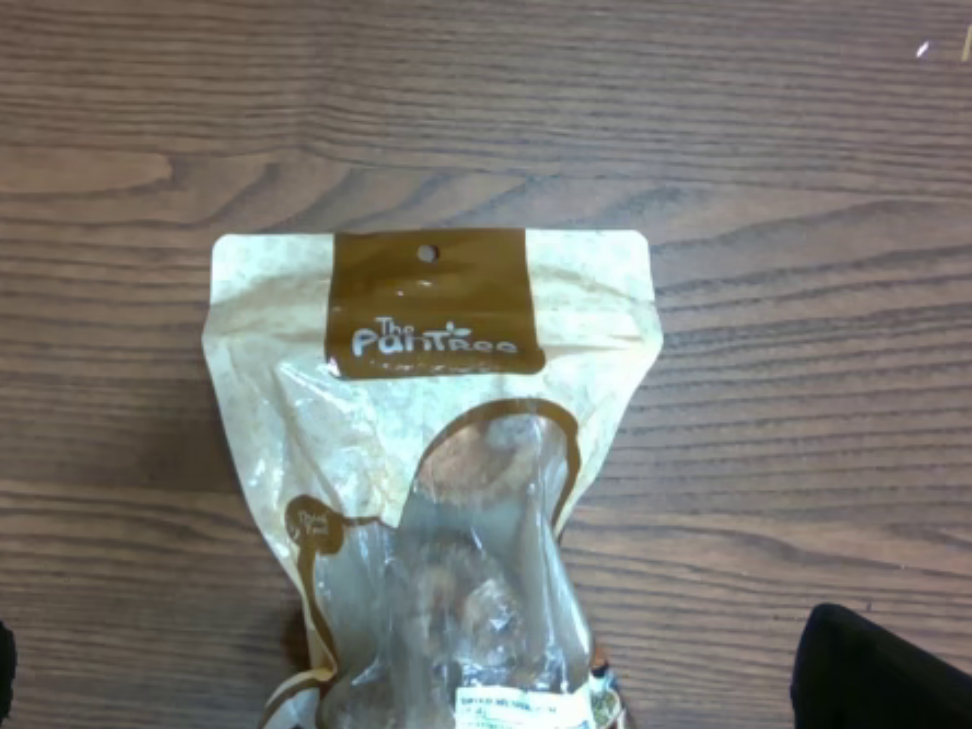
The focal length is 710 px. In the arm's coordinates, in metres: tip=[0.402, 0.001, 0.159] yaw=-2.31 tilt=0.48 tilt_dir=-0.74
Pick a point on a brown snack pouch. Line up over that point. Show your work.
Brown snack pouch: at (432, 357)
Where the gripper would land: (383, 508)
Gap right in the picture ≈ 0.015 m
Gap up in the picture ≈ 0.049 m
Picture right, in the arm's axes = (cos(yaw), sin(yaw)) = (cos(-2.31), sin(-2.31)) = (-0.674, -0.739)
Picture up, in the arm's axes = (-sin(yaw), cos(yaw)) = (0.739, -0.674)
Move = gap right × picture right + gap up × picture up = 0.015 × (-0.674, -0.739) + 0.049 × (0.739, -0.674) = (0.026, -0.044) m
Goal = tip + move = (0.402, 0.001) + (0.026, -0.044) = (0.428, -0.043) m
Distance to move = √(0.026² + (-0.044)²) = 0.051 m
Lined up to begin with (within 0.02 m)? 0.051 ≥ 0.02, so no
